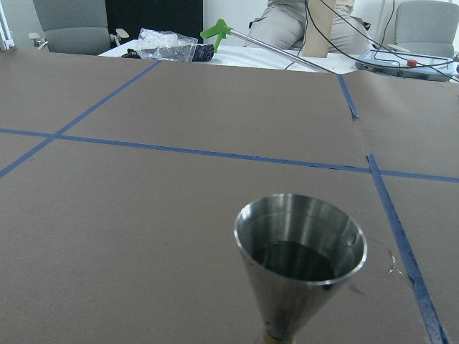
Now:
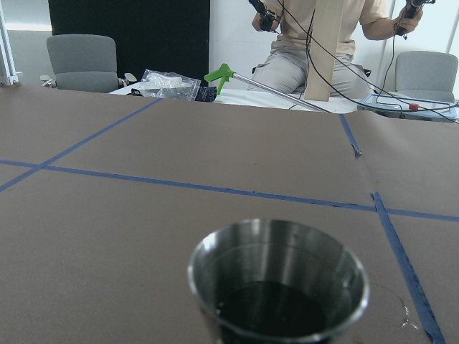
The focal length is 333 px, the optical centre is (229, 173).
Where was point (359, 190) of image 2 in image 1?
[355, 153]
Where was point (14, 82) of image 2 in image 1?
[10, 46]
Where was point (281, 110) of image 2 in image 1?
[280, 71]
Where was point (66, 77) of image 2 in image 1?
[55, 34]
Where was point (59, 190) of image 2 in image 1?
[77, 159]
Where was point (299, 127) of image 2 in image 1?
[299, 90]
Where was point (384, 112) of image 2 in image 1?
[382, 69]
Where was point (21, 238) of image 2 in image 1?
[51, 205]
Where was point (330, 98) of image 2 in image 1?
[328, 54]
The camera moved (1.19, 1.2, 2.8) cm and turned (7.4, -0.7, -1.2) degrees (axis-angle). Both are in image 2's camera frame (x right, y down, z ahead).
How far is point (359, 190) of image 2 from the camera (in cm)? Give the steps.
Match in image 1: (355, 153)
Lens distortion: small
Without the rotation = (355, 153) rotated by (-7.4, 0.7, 1.2) degrees = (360, 199)
Disparity in y = 199 - 190 = 9 px, too small to triangulate
Depth: about 39.1 cm
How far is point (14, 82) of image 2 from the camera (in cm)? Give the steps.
Match in image 1: (10, 46)
Lens distortion: small
Without the rotation = (10, 46) rotated by (-7.4, 0.7, 1.2) degrees = (26, 90)
Disparity in x = 26 - 14 = 12 px
Pixels from centre = 26 - 229 = -203 px
Depth = (focal length * move right - pixels from centre * move ahead) / disparity = (333 * 1.19 - (-203) * 2.8) / 12 = (396.27 - (-568.4)) / 12 = 964.67 / 12 = 80.4 cm
